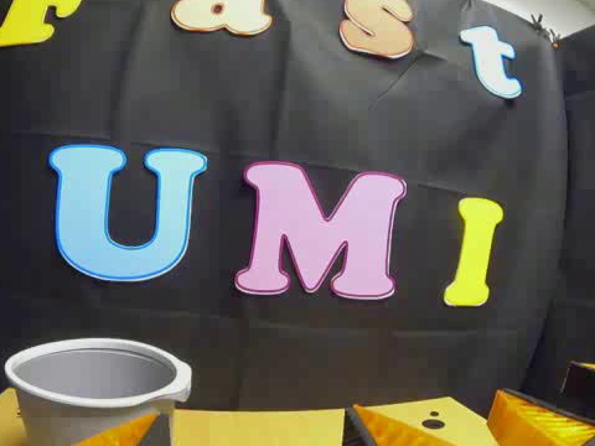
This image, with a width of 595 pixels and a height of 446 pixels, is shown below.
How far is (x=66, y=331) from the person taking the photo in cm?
71.8

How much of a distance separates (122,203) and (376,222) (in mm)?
547

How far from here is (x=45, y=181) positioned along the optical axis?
27.77 inches

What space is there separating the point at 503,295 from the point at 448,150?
455 millimetres

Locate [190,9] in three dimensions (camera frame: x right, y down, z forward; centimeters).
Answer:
(-22.7, -56.5, 76.7)

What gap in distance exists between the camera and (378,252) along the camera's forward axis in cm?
87.6

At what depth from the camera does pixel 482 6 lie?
952mm

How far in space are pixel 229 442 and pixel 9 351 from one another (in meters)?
0.553

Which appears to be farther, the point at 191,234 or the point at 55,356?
the point at 191,234

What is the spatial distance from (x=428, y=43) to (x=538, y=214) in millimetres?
599

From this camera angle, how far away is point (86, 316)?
73.1 centimetres

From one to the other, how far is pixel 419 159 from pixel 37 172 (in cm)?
85.6

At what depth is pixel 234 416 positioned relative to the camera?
2.665 ft

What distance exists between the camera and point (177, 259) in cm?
77.2

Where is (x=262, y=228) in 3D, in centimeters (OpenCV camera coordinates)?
(-7.3, 1.3, 82.4)

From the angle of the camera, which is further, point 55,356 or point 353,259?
point 353,259

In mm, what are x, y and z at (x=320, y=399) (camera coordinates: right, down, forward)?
(65, 475, 861)

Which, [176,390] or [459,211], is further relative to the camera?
[459,211]

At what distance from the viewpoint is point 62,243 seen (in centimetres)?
71.6

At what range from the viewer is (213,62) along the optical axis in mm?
785

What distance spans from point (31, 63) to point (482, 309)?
4.267 feet
